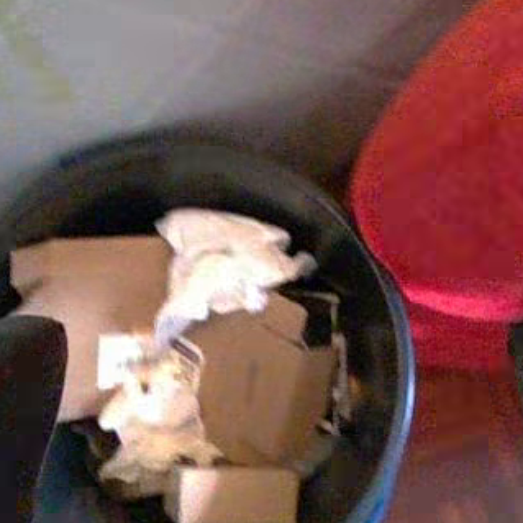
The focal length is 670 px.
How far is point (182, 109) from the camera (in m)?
0.462
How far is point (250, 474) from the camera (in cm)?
46.1
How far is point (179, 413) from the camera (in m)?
0.505
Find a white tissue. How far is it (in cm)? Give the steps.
Location: (230, 258)
Endpoints: (202, 211), (237, 309)
Apparent size = √((237 - 202)² + (309 - 211)²) = 104 px
Actual size ≈ 7.6 cm
Distance = focal length · actual size / apparent size = 670 · 7.6 / 104 = 49.0 cm
